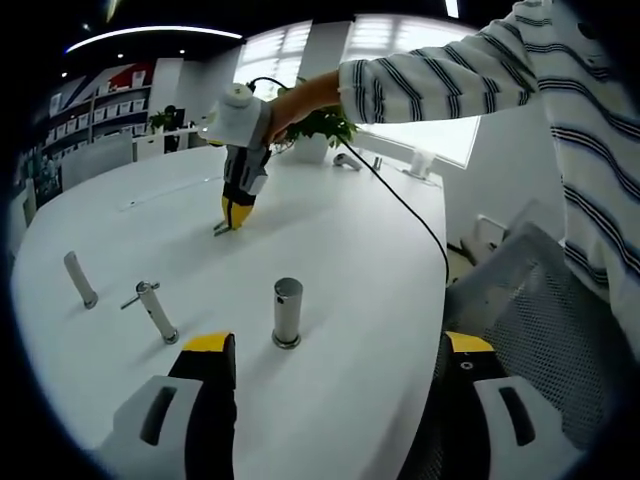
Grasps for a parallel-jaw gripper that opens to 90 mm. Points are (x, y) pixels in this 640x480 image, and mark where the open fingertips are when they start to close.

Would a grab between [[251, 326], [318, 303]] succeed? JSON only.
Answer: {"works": true}

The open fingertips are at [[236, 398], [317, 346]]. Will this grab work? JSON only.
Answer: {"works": false, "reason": "misses"}

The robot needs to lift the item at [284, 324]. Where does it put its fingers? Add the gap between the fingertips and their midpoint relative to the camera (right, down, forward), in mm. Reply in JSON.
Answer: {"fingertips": [[260, 312], [313, 317]], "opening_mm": 41, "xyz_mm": [-36, 54, 153]}

